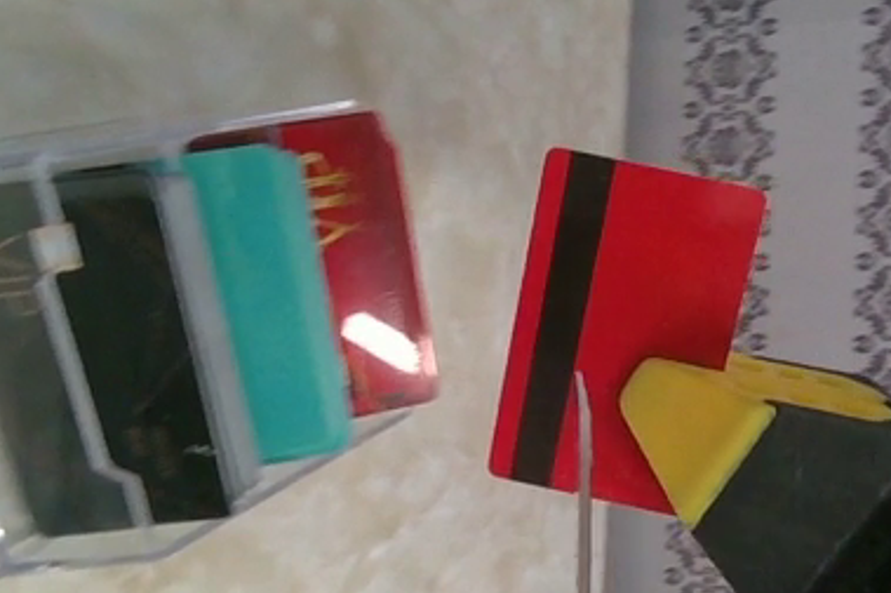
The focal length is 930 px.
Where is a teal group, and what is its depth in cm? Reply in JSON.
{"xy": [276, 302], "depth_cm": 25.1}
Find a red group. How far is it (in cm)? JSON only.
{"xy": [360, 252], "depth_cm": 27.8}
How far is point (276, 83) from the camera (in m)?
0.338
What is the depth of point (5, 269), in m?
0.220
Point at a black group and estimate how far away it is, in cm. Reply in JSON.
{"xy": [99, 358], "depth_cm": 22.5}
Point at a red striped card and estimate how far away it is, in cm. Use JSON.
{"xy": [626, 323], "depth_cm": 22.9}
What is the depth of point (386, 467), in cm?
41.4
